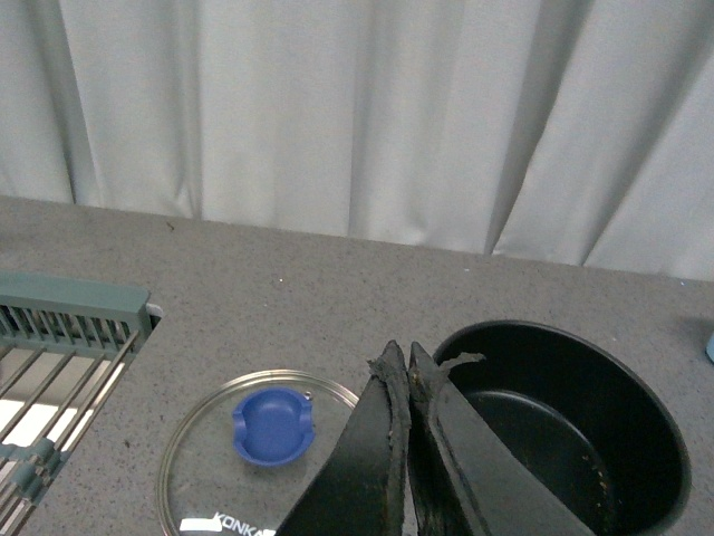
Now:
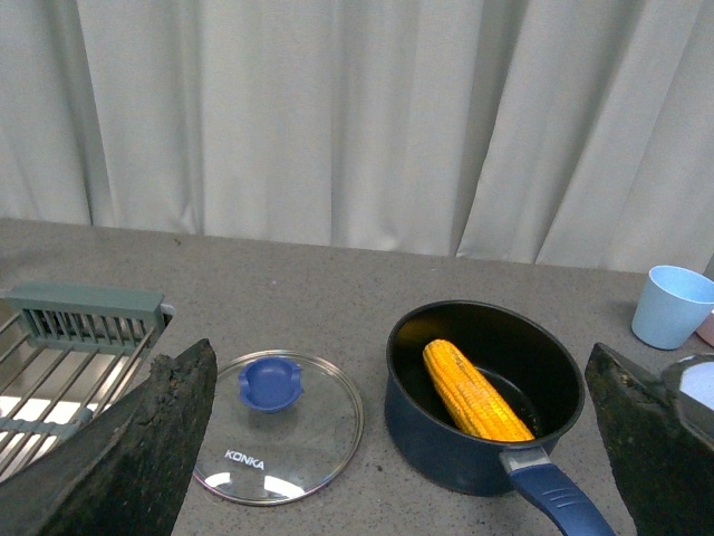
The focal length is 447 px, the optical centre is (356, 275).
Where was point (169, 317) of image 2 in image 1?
[155, 319]
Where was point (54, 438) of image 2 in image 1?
[12, 464]
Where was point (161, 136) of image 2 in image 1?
[151, 102]
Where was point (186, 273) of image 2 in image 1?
[179, 265]
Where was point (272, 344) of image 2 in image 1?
[277, 360]
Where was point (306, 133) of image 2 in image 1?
[324, 103]
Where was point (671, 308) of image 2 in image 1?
out of view
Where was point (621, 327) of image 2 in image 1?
[693, 350]
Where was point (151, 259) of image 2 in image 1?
[138, 247]
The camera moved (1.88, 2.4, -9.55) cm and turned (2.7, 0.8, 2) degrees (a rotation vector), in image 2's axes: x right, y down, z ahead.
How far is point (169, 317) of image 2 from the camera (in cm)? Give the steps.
Same point in image 1: (155, 319)
Lens distortion: small
With the camera's turn undone = (155, 319) rotated by (-2.7, -0.8, -2) degrees = (148, 348)
Parallax in y = 348 - 317 = 31 px
Pixels from centre = 348 - 275 = 73 px
Depth = (focal length * move down - pixels from centre * move ahead) / parallax = (447 * 2.4 - 73 * (-9.55)) / 31 = (1072.8 - (-697.15)) / 31 = 1769.95 / 31 = 57.1 cm
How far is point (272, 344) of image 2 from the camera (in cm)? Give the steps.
Same point in image 1: (277, 360)
Lens distortion: small
With the camera's turn undone = (277, 360) rotated by (-2.7, -0.8, -2) degrees = (273, 385)
Parallax in y = 385 - 344 = 41 px
Pixels from centre = 385 - 275 = 110 px
Depth = (focal length * move down - pixels from centre * move ahead) / parallax = (447 * 2.4 - 110 * (-9.55)) / 41 = (1072.8 - (-1050.5)) / 41 = 2123.3 / 41 = 51.8 cm
